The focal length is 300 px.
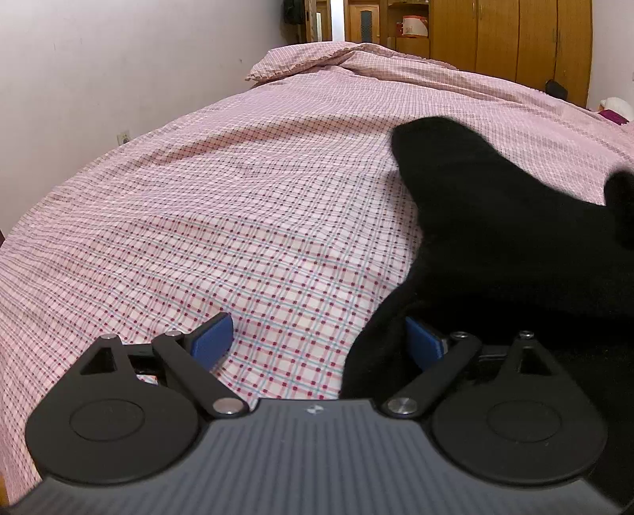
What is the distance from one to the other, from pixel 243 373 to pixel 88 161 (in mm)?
1533

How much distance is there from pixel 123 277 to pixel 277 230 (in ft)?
0.379

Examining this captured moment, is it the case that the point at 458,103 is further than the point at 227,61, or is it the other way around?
the point at 227,61

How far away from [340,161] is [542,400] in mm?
272

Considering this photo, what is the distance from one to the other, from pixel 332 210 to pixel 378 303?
3.49 inches

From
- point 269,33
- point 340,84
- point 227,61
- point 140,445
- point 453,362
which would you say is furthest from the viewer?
point 269,33

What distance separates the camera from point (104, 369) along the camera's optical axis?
2.93 inches

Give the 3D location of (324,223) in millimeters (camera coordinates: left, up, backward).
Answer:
(-5, 19, -204)

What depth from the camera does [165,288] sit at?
16.8 cm

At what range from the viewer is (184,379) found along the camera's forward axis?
6.8 centimetres

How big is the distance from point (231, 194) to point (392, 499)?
24.5cm

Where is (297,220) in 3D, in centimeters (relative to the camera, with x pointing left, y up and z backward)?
(1.4, 2.1, -20.8)

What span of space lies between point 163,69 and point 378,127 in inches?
65.28

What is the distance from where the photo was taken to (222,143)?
34.5 cm

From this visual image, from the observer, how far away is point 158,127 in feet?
4.805

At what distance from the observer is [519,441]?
42 mm

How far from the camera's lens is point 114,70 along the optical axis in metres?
1.048

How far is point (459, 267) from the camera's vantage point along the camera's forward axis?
0.128m

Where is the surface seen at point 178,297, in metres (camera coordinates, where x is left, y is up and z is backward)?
(0.082, -0.028, -0.163)

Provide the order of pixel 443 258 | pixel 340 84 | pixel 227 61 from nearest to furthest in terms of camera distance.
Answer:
1. pixel 443 258
2. pixel 340 84
3. pixel 227 61

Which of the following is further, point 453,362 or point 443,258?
point 443,258

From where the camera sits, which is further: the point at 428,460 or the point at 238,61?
the point at 238,61

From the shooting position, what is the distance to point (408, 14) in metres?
2.129
